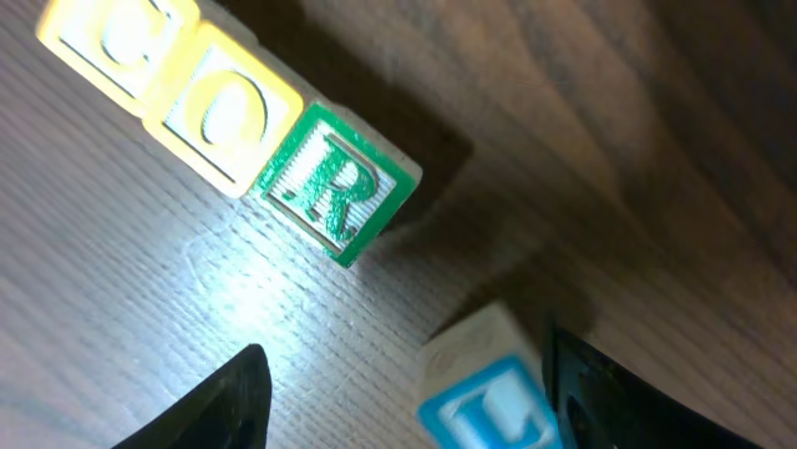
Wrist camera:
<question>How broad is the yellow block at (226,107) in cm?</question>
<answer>3.0 centimeters</answer>
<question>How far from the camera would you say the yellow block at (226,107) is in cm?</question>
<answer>9.1 centimeters</answer>
